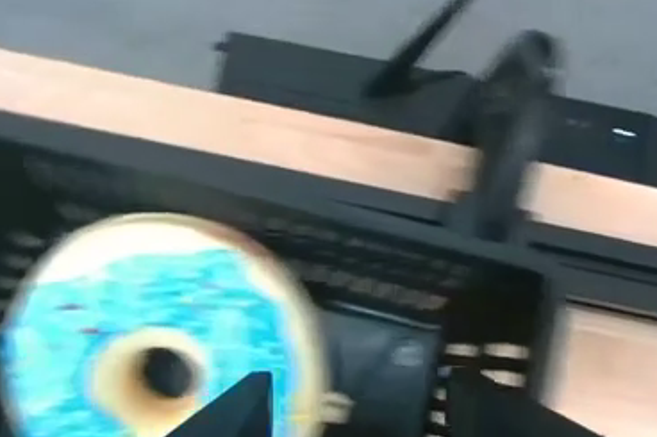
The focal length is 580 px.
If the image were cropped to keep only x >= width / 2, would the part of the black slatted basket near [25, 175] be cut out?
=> yes
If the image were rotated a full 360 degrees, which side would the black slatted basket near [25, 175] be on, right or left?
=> left
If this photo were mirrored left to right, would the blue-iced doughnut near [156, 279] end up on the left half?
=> no
